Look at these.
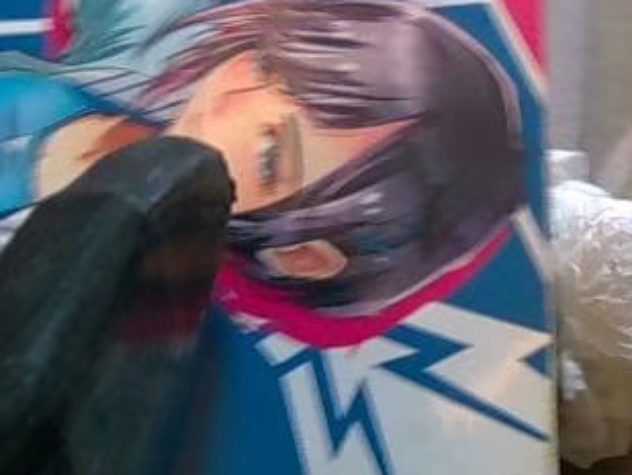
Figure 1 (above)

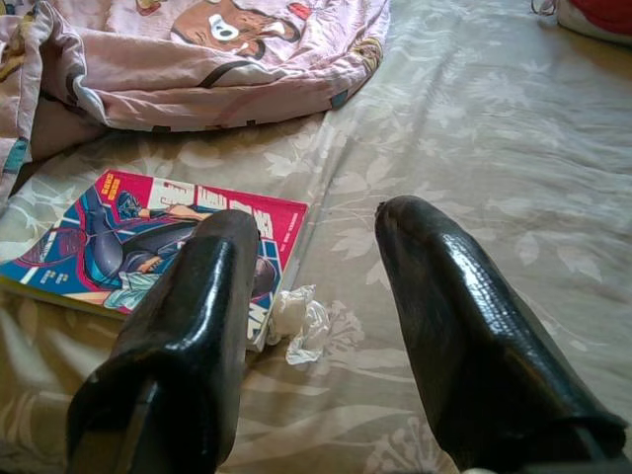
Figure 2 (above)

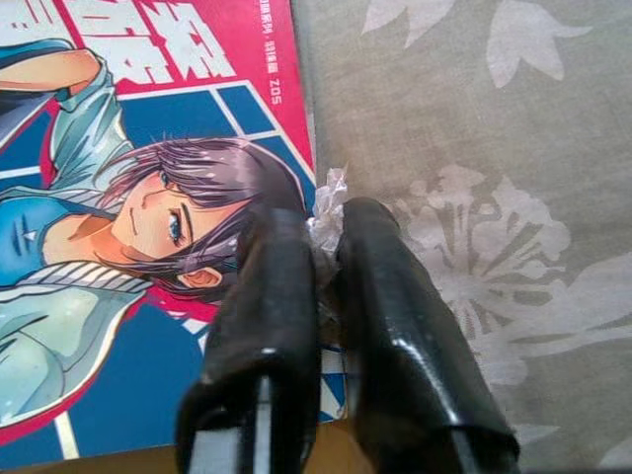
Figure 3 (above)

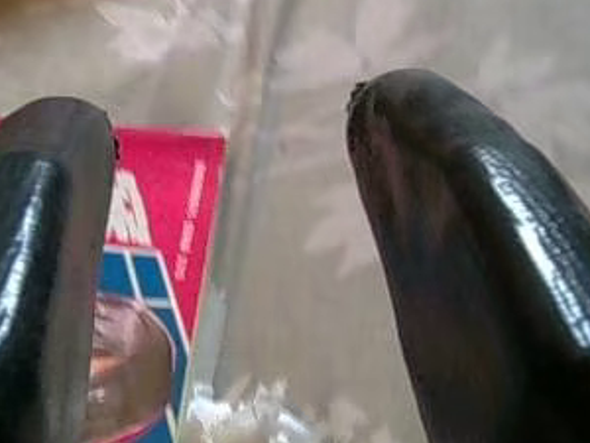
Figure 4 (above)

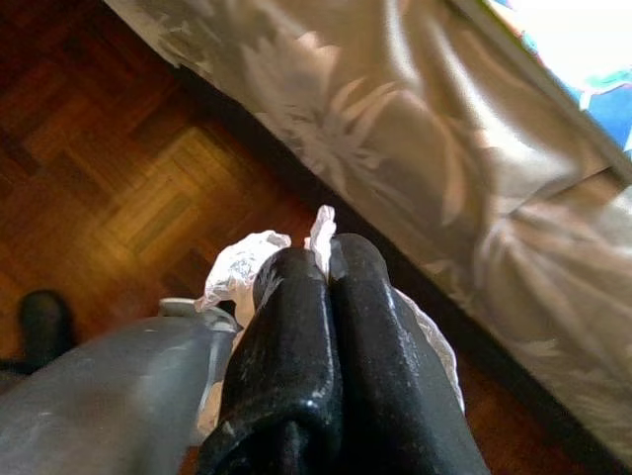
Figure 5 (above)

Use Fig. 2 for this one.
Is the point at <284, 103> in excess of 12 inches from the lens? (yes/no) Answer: Yes
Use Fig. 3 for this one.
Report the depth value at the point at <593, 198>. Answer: 4.2 inches
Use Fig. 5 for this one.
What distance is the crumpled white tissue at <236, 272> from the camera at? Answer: 4.8 inches
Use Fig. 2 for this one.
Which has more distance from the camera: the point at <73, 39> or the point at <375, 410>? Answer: The point at <73, 39>
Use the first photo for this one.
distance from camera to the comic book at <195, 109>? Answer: 4.8 inches
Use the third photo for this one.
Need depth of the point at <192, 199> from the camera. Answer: 4.1 inches
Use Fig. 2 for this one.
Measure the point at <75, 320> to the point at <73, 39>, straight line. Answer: 11.0 inches
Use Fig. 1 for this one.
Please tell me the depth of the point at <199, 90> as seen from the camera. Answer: 4.8 inches
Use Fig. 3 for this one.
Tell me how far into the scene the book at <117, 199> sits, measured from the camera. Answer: 4.1 inches
